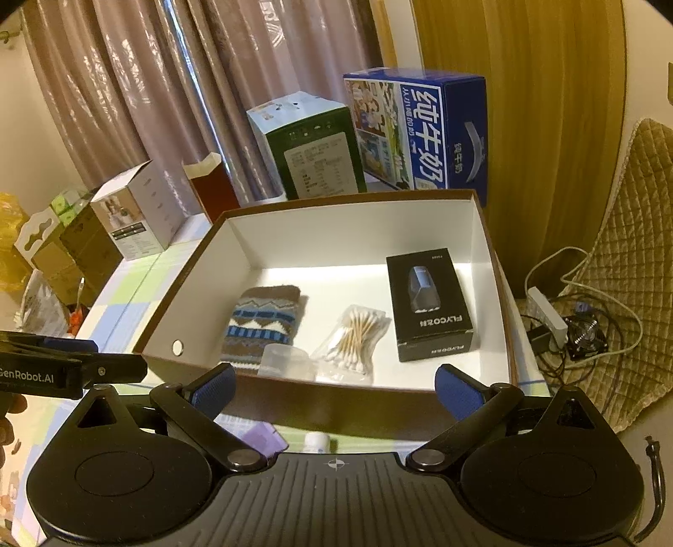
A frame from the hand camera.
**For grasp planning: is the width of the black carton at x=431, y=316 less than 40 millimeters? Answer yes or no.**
No.

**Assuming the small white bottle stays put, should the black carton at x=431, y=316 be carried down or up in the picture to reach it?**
down

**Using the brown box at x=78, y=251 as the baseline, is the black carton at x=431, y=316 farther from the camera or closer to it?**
closer

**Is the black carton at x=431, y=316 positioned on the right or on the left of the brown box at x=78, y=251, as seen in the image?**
right

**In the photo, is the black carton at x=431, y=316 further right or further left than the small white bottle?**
right

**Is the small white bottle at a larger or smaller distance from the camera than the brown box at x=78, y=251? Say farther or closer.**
closer

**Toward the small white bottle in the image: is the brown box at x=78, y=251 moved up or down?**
down

